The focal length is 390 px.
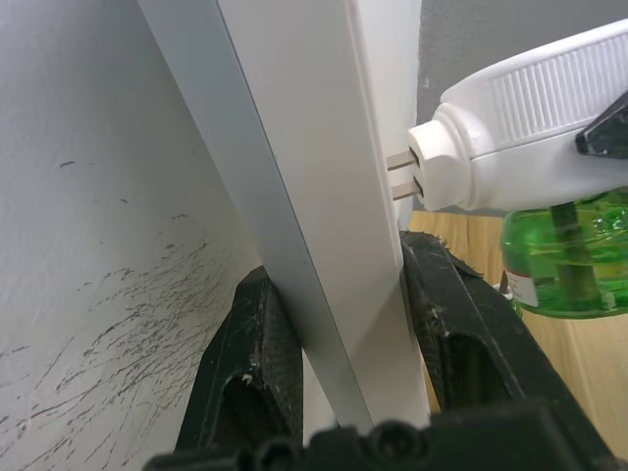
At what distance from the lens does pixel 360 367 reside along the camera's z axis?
0.297ft

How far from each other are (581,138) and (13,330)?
0.12 metres

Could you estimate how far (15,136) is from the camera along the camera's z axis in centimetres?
6.4

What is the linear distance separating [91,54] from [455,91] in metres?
0.08

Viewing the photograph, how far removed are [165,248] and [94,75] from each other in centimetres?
4.1

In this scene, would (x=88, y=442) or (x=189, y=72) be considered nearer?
(x=189, y=72)

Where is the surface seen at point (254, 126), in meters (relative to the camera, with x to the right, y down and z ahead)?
(-0.010, -0.018, 0.063)

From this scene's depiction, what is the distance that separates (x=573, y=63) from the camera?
3.27 inches

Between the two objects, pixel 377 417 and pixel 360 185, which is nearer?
pixel 360 185

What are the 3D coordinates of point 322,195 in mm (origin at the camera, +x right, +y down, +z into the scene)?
(1, -7, 69)

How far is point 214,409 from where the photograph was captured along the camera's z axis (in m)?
0.06

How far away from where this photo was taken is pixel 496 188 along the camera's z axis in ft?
0.31

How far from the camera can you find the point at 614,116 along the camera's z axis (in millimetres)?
81

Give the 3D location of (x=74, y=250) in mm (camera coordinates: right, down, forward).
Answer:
(-48, 3, 76)

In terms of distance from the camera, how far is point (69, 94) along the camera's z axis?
7.1 centimetres

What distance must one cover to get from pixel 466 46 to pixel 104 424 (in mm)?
556

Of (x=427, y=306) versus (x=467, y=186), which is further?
(x=467, y=186)

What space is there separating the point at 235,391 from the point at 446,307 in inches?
1.47

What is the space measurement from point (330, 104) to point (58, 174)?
0.05 m

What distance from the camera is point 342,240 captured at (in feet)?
0.24

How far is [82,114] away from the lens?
7.3 cm
